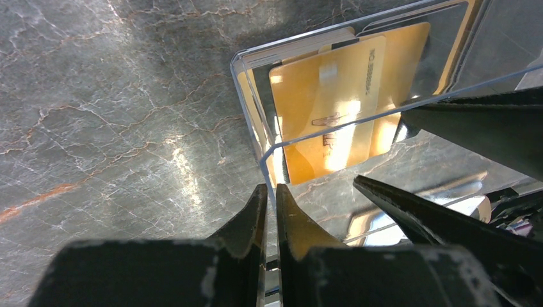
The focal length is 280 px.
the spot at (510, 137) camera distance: 118 millimetres.
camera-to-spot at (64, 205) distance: 158 millimetres.
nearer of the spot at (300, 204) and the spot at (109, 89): The spot at (109, 89).
